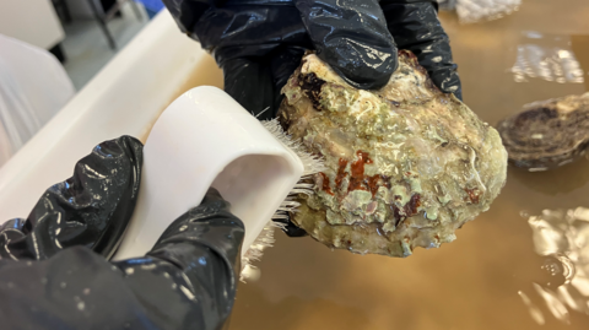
Question: Give me the depth of the oyster at (389, 158). Use cm.
Answer: The camera is 21.9 cm from the oyster at (389, 158).

Question: How far away does the white brush bristles at (286, 205) sit from the point where this was shot, in cm?
Answer: 23.6 cm from the camera.

Question: depth of the spot at pixel (327, 99)
Use cm.
Answer: 22.1 cm or so.

